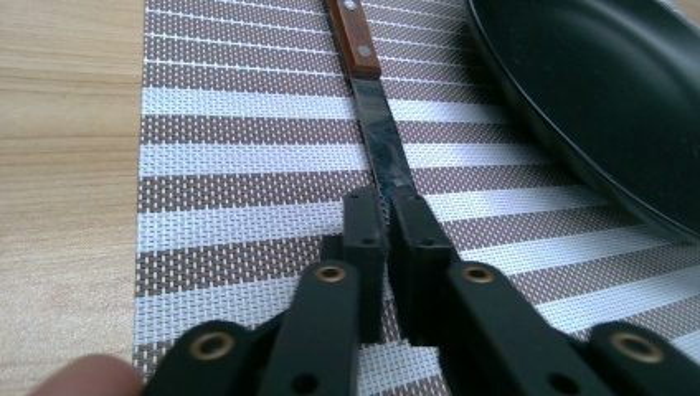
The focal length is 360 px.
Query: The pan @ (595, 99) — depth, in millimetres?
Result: 203
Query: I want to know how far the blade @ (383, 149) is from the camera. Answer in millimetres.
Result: 134
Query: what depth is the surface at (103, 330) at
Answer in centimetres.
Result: 8.3
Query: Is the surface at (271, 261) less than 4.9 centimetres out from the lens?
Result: nope
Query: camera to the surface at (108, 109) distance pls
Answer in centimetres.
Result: 10.9
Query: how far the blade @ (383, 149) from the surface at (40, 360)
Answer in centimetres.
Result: 11.2
